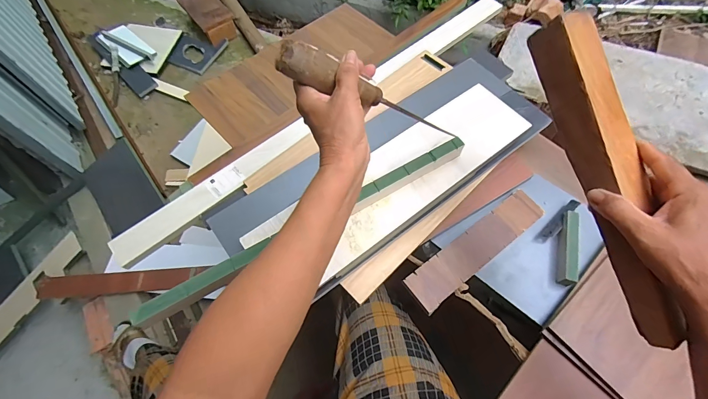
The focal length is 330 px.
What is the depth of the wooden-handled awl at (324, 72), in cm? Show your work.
Endpoints: (278, 56), (455, 136)
Physical size ~ 20.9 cm
Size in pixels = sqrt((455 - 278)**2 + (136 - 56)**2) = 194 px
Depth = focal length * physical size / size in pixels = 330 * 20.9 / 194 = 35.6 cm
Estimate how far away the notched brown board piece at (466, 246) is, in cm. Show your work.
Endpoints: (416, 297), (530, 197)
Physical size ~ 24.0 cm
Size in pixels = sqrt((530 - 416)**2 + (297 - 197)**2) = 152 px
Depth = focal length * physical size / size in pixels = 330 * 24.0 / 152 = 52.1 cm
